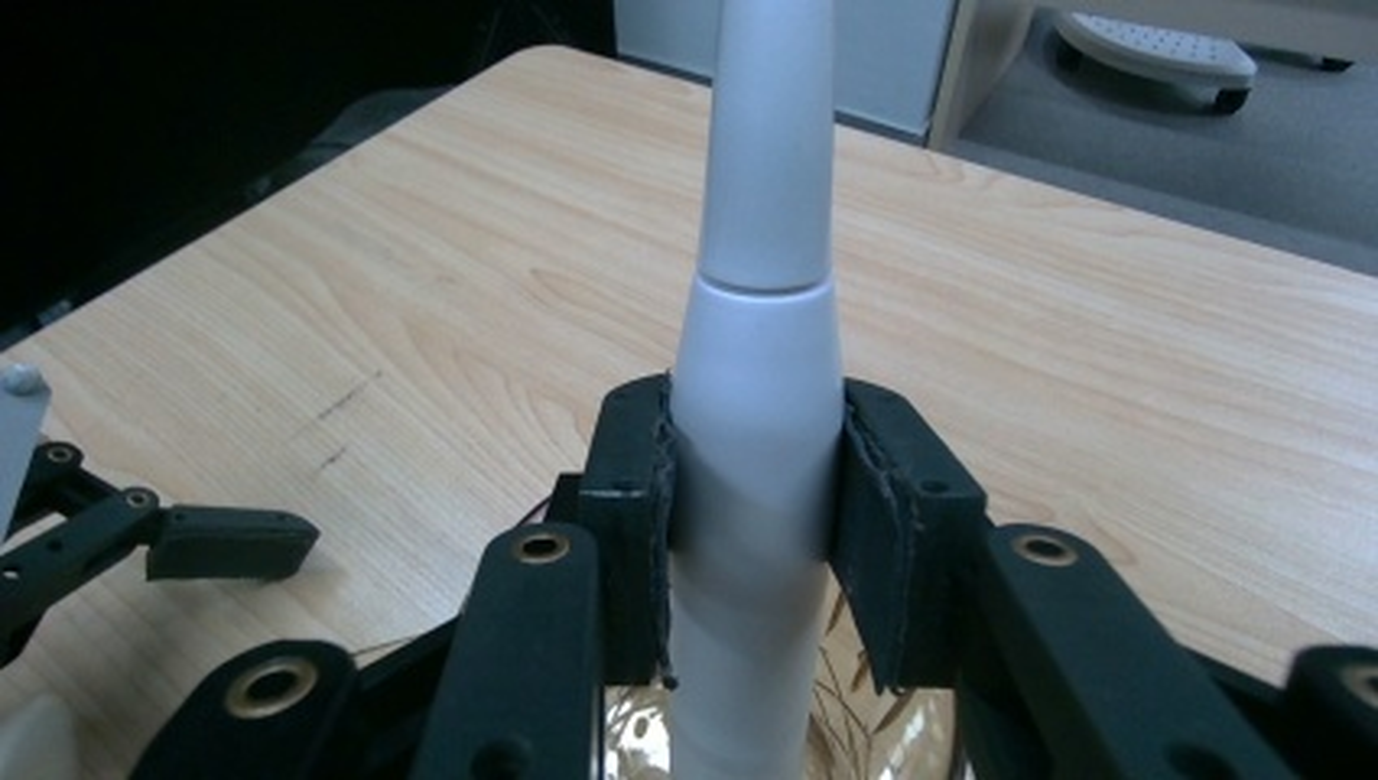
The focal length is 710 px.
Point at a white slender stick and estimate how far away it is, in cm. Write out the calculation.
Location: (758, 365)
Edges: (674, 389), (840, 389)
Size in the image = 840 - 674 = 166 px
Actual size ≈ 2.0 cm
Depth = focal length * actual size / size in the image = 710 * 2.0 / 166 = 8.6 cm
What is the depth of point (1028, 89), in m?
1.528
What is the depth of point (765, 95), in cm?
7.0
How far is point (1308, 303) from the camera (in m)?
0.286
